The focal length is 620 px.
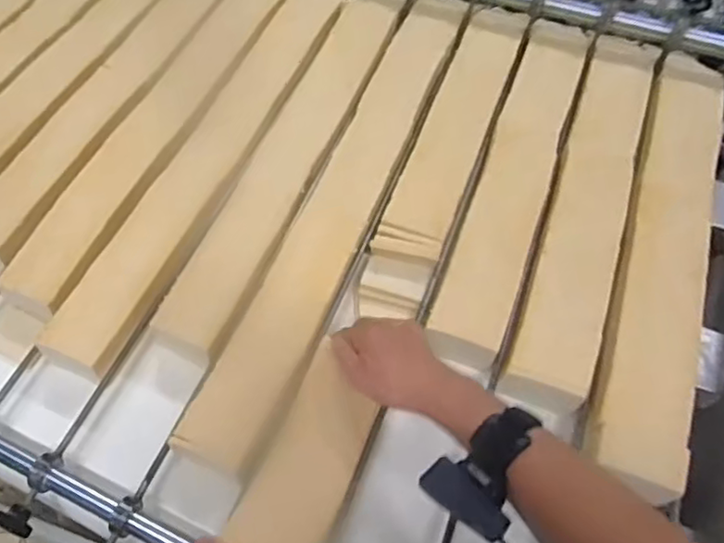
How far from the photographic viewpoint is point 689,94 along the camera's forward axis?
92.5 centimetres

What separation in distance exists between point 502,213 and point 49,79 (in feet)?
2.142

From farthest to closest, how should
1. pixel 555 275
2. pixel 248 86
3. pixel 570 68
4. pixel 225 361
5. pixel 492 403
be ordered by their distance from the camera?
1. pixel 570 68
2. pixel 248 86
3. pixel 555 275
4. pixel 225 361
5. pixel 492 403

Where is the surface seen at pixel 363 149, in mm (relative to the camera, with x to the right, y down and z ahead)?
(-5, -150, 802)

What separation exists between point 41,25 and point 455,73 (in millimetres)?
617

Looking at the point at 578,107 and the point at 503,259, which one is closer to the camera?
the point at 503,259

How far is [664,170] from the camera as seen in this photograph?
32.48 inches

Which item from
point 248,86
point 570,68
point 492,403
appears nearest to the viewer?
point 492,403

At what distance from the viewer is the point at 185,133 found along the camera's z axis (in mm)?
793

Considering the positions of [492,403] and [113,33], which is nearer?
[492,403]

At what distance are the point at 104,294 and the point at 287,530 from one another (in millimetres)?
364

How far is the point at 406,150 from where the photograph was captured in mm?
815

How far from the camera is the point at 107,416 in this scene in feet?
2.076

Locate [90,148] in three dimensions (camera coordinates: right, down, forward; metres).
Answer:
(-0.364, -0.164, 0.788)

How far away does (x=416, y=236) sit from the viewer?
748mm

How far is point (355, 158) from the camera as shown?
79.3 centimetres

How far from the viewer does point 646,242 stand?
75.1 cm

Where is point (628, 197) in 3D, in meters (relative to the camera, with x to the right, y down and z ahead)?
(0.300, -0.081, 0.802)

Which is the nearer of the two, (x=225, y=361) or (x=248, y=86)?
(x=225, y=361)

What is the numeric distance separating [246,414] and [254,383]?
34 millimetres

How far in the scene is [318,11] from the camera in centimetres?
94.5

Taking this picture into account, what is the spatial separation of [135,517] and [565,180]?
63.1cm

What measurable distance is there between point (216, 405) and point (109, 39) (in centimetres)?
63.7
